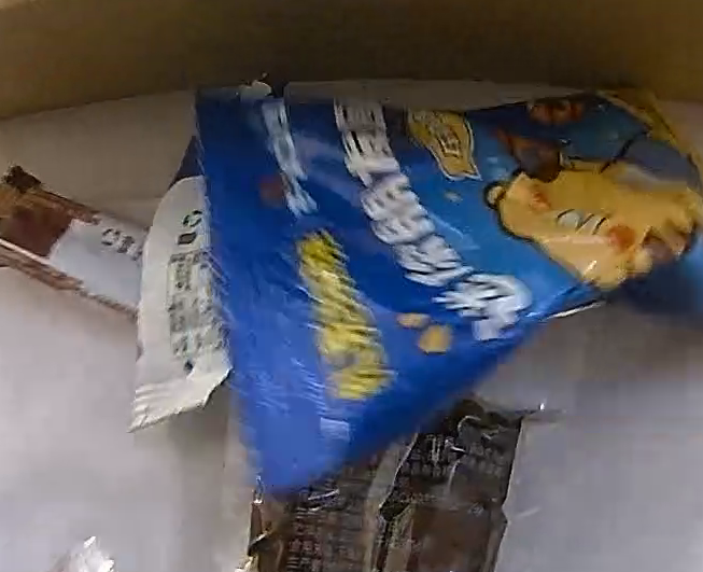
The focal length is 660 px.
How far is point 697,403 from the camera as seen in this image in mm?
113

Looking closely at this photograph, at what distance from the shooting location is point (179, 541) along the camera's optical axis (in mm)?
123

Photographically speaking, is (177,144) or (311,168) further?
(177,144)

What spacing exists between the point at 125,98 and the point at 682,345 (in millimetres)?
153

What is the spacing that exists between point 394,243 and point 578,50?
2.34 inches

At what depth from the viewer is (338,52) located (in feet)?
0.443

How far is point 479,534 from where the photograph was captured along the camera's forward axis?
100mm

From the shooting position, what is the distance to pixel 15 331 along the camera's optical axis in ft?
0.503

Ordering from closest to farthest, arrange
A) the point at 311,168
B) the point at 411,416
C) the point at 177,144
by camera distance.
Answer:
the point at 411,416 < the point at 311,168 < the point at 177,144

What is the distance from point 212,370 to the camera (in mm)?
111

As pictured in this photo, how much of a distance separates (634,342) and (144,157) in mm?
124

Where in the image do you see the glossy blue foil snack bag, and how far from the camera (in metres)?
(458, 264), 0.093 metres

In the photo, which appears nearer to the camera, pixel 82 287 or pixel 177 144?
pixel 82 287

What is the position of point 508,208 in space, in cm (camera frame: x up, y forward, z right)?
(1.2, 9.9, 2.4)

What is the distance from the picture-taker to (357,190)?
0.105 metres

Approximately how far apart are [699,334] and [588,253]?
0.153 ft

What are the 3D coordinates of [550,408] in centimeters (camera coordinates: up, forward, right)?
(-2.2, 11.9, 3.7)

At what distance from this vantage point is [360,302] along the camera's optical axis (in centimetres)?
9.1
